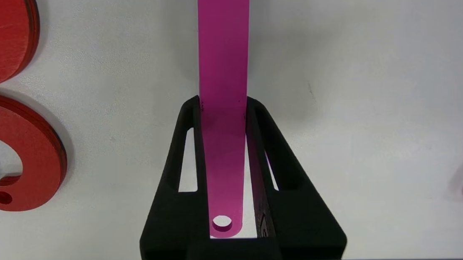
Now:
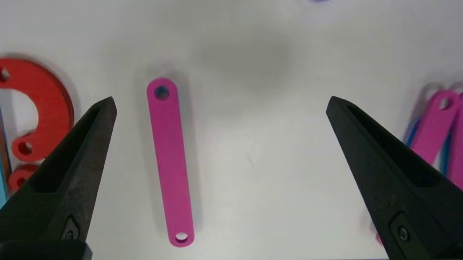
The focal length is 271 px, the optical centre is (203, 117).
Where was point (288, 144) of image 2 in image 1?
[374, 66]
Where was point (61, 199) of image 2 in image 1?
on the gripper
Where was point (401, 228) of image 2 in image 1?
on the gripper
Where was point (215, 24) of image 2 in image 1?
out of view
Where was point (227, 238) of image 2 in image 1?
hidden
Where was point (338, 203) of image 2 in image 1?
[428, 156]
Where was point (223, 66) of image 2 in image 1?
out of view
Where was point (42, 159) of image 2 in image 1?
[1, 84]
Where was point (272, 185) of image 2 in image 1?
[338, 128]
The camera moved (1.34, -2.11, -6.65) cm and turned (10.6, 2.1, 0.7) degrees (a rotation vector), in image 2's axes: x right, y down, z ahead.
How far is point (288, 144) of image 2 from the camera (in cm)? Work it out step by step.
Same point in image 1: (374, 66)
Lens distortion: small
Without the rotation = (374, 66) rotated by (-10.6, -2.1, -0.7) degrees = (357, 115)
Disparity in x = 357 − 288 = 69 px
Pixels from centre = 357 − 203 = 154 px
Depth = (focal length × move right − pixels from centre × move ahead) / disparity = (271 × 1.34 − 154 × (-6.65)) / 69 = (363.14 − (-1024.1)) / 69 = 1387.24 / 69 = 20.1 cm
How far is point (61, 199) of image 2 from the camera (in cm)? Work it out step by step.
Same point in image 1: it moves with the camera, so can't triangulate
Depth by eye ≈ 7.2 cm
